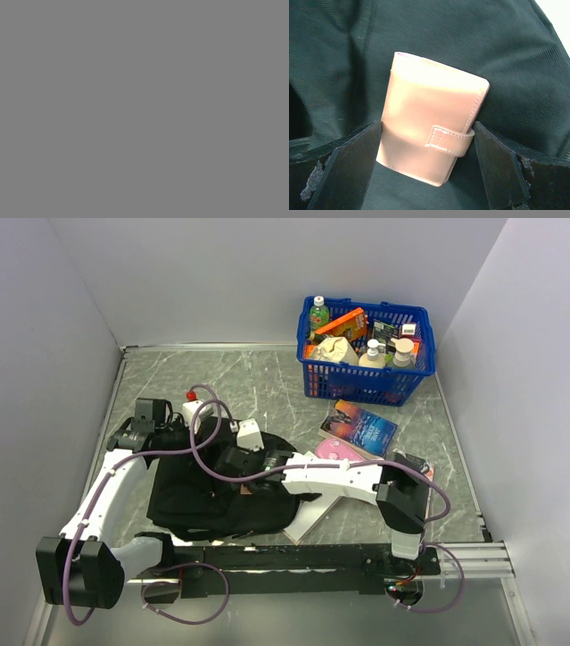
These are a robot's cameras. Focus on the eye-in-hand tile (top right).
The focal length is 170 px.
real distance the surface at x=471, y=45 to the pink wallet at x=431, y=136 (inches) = 3.1
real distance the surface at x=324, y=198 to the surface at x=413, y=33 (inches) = 4.5
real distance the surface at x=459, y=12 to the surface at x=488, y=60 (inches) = 1.6
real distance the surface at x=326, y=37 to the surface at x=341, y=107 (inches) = 2.0
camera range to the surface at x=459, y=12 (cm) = 12.1
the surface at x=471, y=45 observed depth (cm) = 13.2
